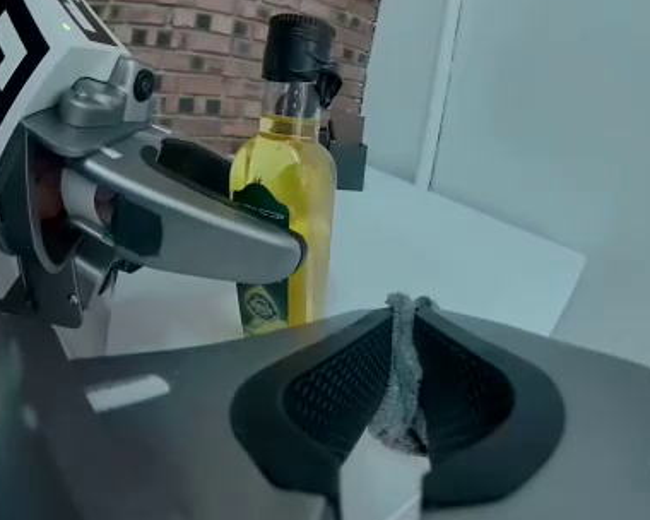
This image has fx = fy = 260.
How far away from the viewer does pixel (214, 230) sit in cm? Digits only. 9.9
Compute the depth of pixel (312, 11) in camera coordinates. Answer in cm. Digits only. 58.6
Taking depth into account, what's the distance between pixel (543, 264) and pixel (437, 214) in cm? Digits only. 21.2
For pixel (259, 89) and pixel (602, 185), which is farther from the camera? pixel (259, 89)
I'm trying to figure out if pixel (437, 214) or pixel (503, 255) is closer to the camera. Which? pixel (503, 255)
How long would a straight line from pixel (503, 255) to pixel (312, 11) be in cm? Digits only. 88.0
